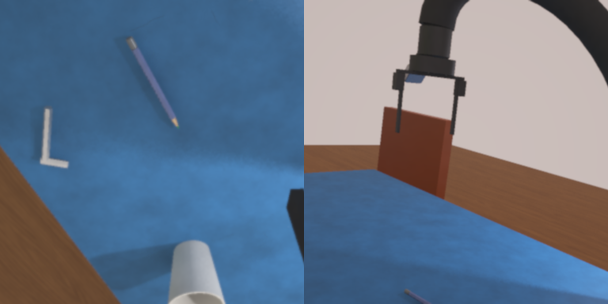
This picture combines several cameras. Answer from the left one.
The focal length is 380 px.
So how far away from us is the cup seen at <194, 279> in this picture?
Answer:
roughly 53.4 cm
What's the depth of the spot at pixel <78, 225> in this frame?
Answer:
roughly 57.8 cm
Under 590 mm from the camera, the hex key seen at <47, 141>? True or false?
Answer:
true
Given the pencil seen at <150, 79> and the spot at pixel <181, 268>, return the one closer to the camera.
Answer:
the pencil seen at <150, 79>
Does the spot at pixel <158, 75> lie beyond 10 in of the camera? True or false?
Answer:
true
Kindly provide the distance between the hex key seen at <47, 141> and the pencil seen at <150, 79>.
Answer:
roughly 15.1 cm
